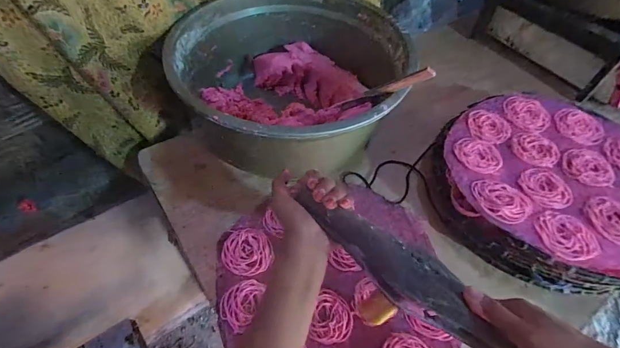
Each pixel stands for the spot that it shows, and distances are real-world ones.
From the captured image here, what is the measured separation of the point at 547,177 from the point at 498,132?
0.342 ft

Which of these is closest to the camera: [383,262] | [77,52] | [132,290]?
[383,262]

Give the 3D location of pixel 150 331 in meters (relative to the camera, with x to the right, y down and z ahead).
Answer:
(-0.614, 0.606, 1.238)

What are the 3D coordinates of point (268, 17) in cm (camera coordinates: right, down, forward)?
(-9.4, -34.0, 74.1)

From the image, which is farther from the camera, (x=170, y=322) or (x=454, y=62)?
(x=170, y=322)

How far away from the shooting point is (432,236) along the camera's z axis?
0.57 metres

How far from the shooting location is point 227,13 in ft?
2.14

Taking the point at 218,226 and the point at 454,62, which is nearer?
the point at 218,226

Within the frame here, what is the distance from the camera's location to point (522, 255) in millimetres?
505

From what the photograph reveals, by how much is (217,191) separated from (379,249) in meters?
0.32

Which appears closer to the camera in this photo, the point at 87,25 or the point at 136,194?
the point at 87,25

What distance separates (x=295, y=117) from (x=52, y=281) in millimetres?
738

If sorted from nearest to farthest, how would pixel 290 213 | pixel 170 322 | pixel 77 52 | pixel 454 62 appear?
pixel 290 213
pixel 77 52
pixel 454 62
pixel 170 322

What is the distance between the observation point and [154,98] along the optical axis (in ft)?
2.08

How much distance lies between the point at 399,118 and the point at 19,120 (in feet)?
2.50

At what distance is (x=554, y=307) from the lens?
0.53m

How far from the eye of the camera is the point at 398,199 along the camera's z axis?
60.7 centimetres

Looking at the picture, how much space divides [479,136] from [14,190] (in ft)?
2.97

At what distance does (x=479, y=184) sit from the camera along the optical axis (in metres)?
0.54

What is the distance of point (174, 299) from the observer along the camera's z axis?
1.30 m

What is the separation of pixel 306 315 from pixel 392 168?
358 mm

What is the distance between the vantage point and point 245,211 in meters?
0.56

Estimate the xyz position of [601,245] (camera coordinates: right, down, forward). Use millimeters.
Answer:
(405, 101, 506)
